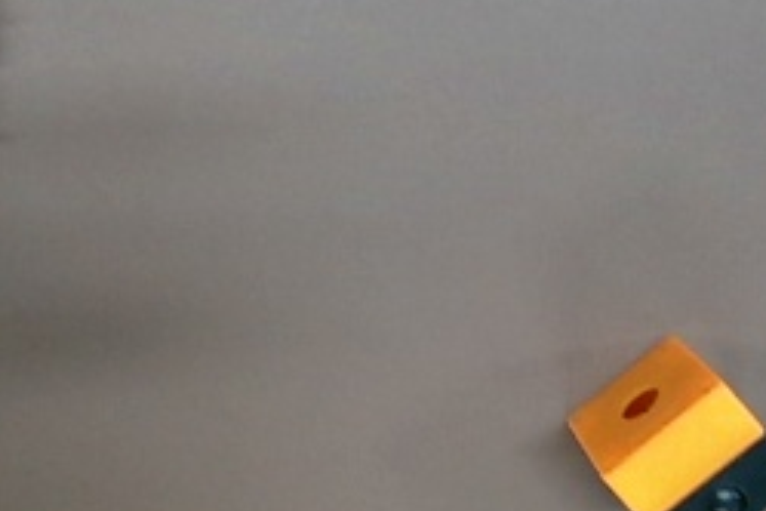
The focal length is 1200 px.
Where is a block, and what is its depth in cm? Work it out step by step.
Pixel: (687, 457)
Edges: (622, 499), (739, 403)
Apparent span = sqrt((739 - 622)^2 + (499 - 403)^2) = 151 px
Physical span ≈ 7.0 cm
Depth = focal length * physical span / apparent span = 1200 * 7.0 / 151 = 55.6 cm
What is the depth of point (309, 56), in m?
0.590
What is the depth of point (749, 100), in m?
0.594
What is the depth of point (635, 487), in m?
0.558
